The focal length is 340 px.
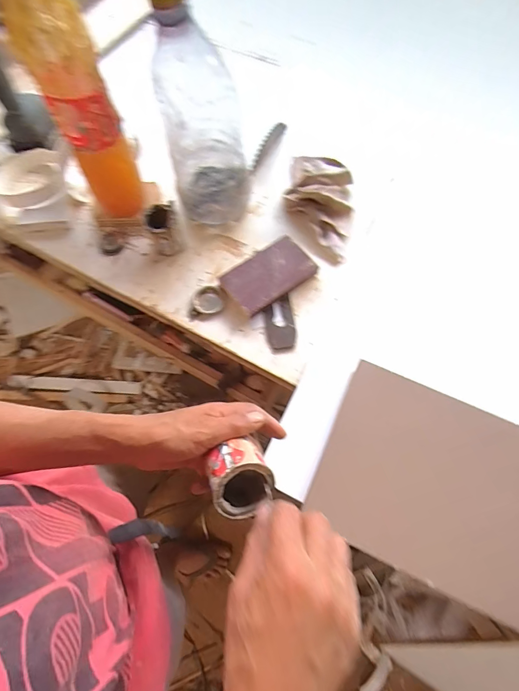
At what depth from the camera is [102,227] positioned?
57.0 centimetres

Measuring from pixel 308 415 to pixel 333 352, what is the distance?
101mm

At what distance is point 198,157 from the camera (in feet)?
1.769

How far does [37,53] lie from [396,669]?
1.463 metres

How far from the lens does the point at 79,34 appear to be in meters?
0.369

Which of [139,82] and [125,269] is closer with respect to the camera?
[125,269]

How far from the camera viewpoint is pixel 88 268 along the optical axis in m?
0.548

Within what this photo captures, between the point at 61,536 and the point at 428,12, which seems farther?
the point at 428,12

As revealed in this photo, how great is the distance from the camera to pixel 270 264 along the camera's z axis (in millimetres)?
520

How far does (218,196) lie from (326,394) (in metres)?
0.336

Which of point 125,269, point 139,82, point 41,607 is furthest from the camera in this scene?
point 139,82

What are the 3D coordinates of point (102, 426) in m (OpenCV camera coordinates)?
(-0.136, 0.071, 0.297)

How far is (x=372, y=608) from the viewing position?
3.359 feet

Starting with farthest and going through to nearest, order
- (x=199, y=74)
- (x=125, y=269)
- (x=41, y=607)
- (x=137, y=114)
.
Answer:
(x=137, y=114), (x=125, y=269), (x=199, y=74), (x=41, y=607)

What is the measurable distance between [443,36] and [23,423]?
1.611 meters

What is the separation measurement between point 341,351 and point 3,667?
427 millimetres

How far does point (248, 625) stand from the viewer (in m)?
0.195

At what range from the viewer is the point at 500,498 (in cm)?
45.6

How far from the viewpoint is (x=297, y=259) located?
53.0 cm

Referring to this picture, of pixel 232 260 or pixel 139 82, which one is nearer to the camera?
pixel 232 260

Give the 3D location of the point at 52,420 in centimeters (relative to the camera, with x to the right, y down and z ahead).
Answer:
(-17.6, 6.4, 29.1)

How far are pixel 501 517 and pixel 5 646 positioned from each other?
1.726ft

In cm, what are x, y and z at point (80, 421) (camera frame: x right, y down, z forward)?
(-15.4, 6.6, 29.6)
